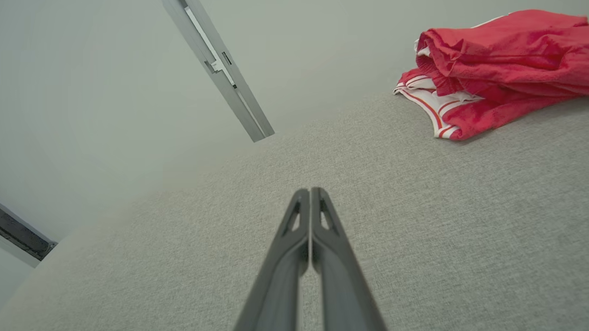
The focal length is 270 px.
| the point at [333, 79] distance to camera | 73.8 cm |
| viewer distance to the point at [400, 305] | 16.8 cm |
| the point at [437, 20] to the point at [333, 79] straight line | 28.9 cm |
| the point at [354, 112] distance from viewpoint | 40.5 cm |
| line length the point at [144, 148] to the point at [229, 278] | 75.8 cm |
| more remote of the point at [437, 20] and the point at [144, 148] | the point at [144, 148] |
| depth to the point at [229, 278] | 24.6 cm |
